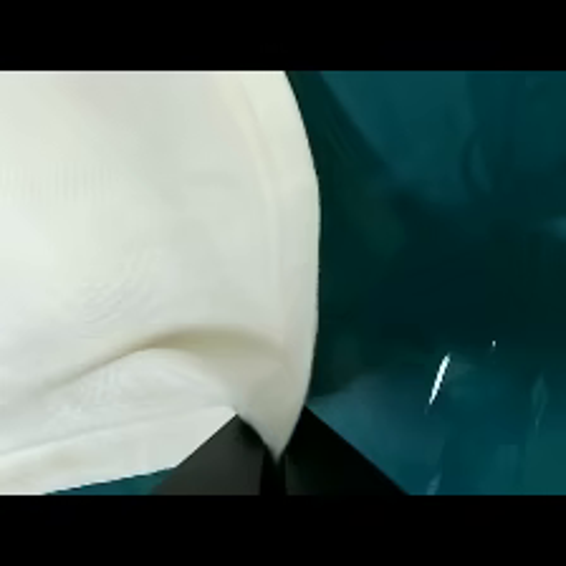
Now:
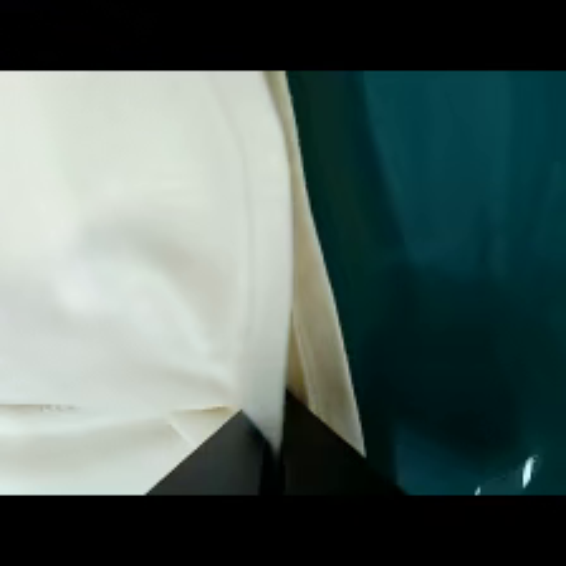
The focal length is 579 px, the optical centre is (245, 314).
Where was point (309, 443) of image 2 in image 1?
on the gripper
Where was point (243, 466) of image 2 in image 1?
on the gripper
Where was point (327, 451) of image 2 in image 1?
on the gripper
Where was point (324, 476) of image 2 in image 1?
on the gripper
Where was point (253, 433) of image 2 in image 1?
on the gripper
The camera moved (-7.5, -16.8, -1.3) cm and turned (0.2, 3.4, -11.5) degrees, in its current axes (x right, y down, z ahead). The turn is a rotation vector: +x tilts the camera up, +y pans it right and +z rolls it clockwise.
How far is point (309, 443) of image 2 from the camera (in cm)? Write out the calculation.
In image 1: it moves with the camera, so can't triangulate
Estimated depth ≈ 12.6 cm
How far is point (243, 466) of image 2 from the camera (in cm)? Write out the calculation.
In image 1: it moves with the camera, so can't triangulate
Estimated depth ≈ 11.7 cm
